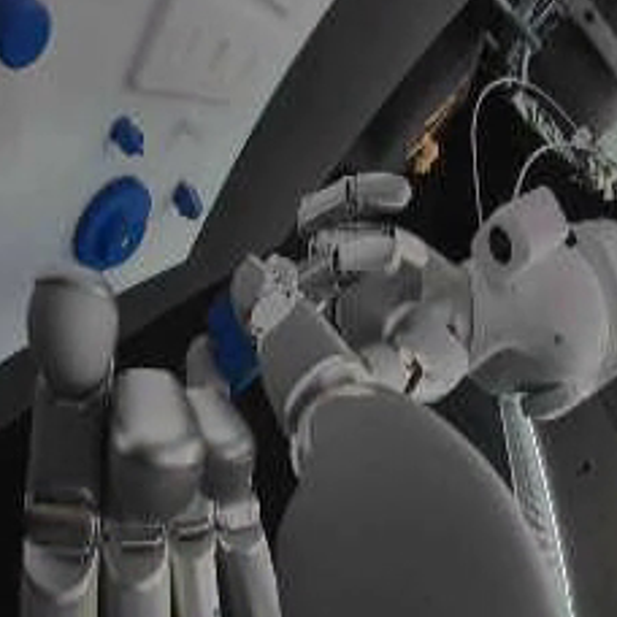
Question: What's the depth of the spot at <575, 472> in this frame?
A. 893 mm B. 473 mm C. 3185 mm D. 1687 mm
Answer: D

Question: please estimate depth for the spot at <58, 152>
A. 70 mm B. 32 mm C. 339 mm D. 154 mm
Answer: D

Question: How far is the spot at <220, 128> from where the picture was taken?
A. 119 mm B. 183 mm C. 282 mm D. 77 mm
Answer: C

